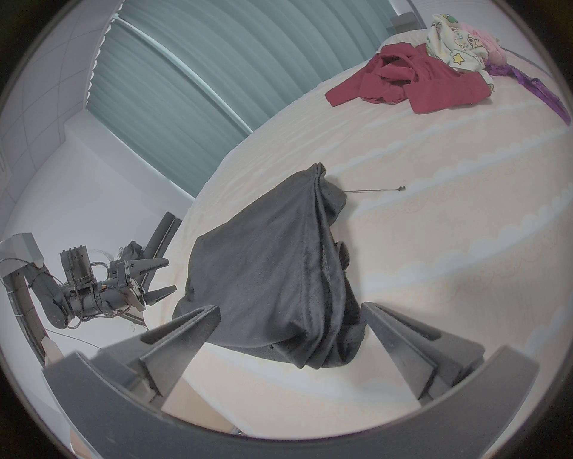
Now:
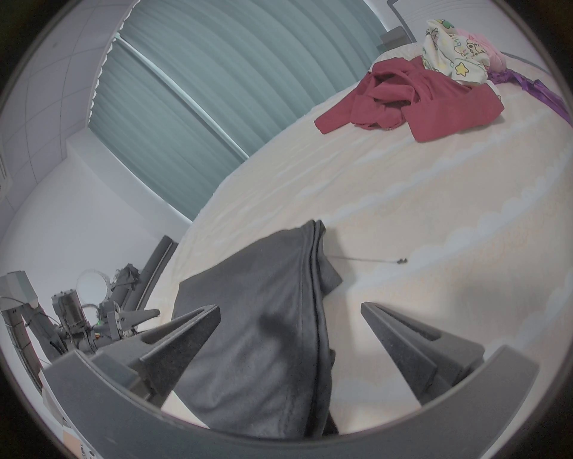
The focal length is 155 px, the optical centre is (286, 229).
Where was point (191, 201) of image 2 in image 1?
[194, 177]
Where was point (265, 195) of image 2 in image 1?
[279, 158]
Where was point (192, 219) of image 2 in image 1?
[196, 195]
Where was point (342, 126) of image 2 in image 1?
[350, 100]
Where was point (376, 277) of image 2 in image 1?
[382, 200]
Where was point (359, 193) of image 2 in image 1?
[367, 148]
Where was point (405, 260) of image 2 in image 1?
[403, 187]
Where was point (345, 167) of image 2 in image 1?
[354, 131]
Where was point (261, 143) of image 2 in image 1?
[266, 117]
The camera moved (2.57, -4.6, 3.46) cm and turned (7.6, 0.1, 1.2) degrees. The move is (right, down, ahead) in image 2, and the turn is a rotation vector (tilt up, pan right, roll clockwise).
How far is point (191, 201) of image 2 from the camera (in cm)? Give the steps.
Match in image 1: (194, 177)
Lens distortion: too large to triangulate
Estimated depth ≈ 200.9 cm
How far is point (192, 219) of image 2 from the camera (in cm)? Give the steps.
Match in image 1: (196, 195)
Lens distortion: too large to triangulate
Estimated depth ≈ 227.8 cm
